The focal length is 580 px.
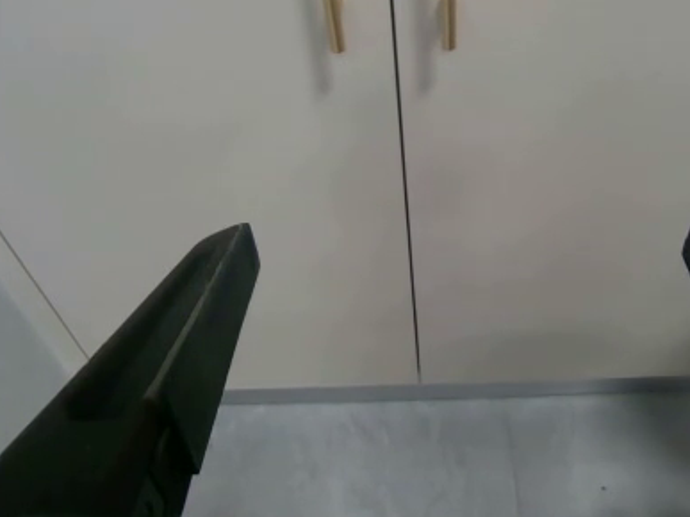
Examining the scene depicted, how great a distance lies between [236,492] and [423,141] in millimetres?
490

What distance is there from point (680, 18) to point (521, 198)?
0.608ft

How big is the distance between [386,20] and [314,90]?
0.250 ft

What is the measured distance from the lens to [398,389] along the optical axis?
773mm

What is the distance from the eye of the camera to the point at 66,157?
0.509 m

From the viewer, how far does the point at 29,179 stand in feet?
1.733

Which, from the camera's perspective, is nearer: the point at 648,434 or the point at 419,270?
the point at 419,270

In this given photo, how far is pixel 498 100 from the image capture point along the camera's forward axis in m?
0.441

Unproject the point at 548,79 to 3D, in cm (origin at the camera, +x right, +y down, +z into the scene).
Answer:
(15.3, -13.6, 42.6)

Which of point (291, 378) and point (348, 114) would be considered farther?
point (291, 378)

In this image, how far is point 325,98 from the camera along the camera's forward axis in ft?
1.486

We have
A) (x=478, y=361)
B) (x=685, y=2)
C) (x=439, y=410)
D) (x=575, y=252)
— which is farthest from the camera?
(x=439, y=410)

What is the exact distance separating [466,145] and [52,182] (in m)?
0.347

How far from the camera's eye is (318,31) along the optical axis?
41.8 cm

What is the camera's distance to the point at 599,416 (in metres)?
0.723

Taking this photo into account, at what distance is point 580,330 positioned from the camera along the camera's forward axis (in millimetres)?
615

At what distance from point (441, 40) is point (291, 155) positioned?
0.516ft

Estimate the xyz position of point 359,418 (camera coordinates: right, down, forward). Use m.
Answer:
(0.020, 0.209, 0.772)

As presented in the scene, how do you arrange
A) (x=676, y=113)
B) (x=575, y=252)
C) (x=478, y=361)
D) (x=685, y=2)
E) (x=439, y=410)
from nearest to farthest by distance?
(x=685, y=2) < (x=676, y=113) < (x=575, y=252) < (x=478, y=361) < (x=439, y=410)

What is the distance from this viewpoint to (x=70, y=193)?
1.755 feet

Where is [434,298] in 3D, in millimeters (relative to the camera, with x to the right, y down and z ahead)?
(92, 41, 596)

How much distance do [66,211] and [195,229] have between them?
4.26 inches

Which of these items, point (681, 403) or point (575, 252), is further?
point (681, 403)
